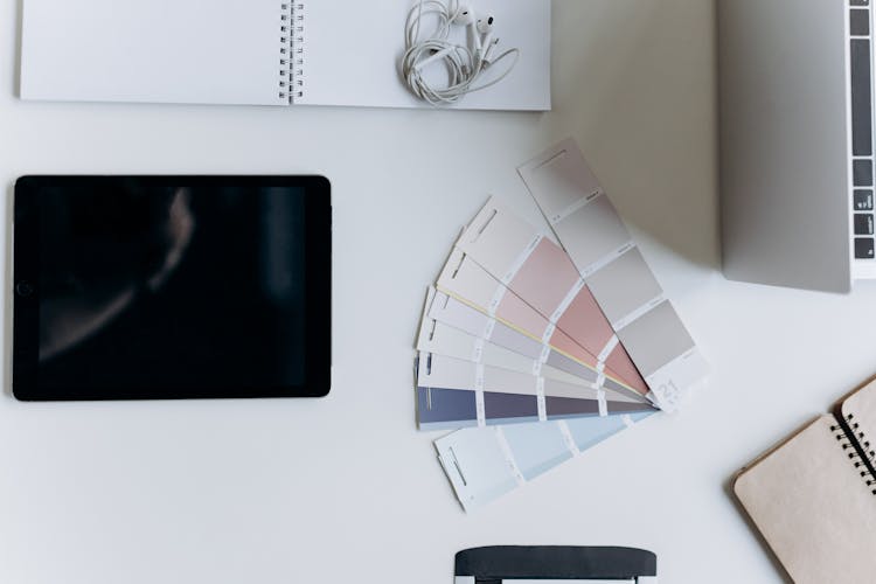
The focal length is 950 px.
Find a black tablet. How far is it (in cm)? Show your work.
Location: (172, 286)
Edges: (13, 291), (328, 284)
Size in pixels = sqrt((328 - 13)**2 + (291 - 284)**2) = 315 px
True size ~ 24.0 cm
Depth = focal length * true size / size in pixels = 950 * 24.0 / 315 = 72.4 cm
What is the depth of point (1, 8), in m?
0.728
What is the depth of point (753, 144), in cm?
70.6
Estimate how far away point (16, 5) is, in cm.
73.0
